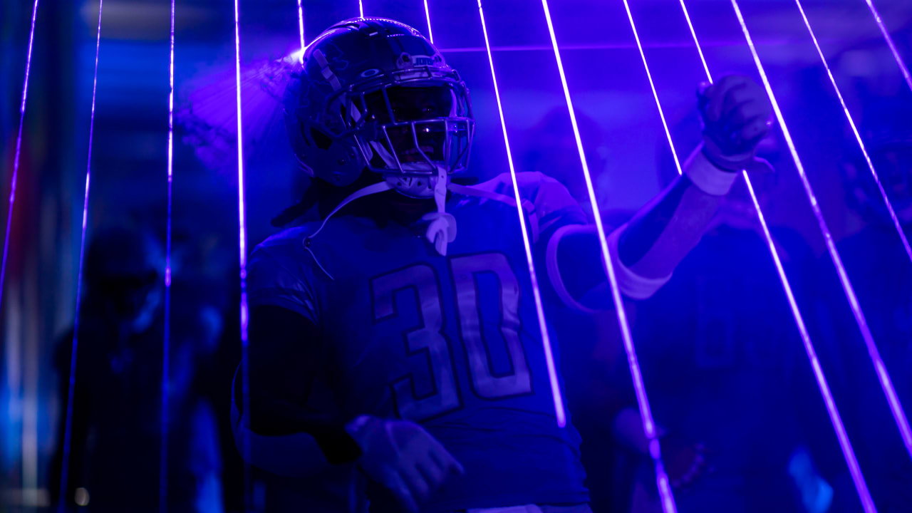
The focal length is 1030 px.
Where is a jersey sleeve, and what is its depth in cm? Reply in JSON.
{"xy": [282, 281], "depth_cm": 170.1}
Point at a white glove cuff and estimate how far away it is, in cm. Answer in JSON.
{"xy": [707, 174], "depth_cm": 163.8}
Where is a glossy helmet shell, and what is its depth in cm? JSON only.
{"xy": [358, 120], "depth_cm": 177.7}
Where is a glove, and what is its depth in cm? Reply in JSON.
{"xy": [402, 458], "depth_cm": 154.8}
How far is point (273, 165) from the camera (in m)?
2.358
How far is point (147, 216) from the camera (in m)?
2.370
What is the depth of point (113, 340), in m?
2.111
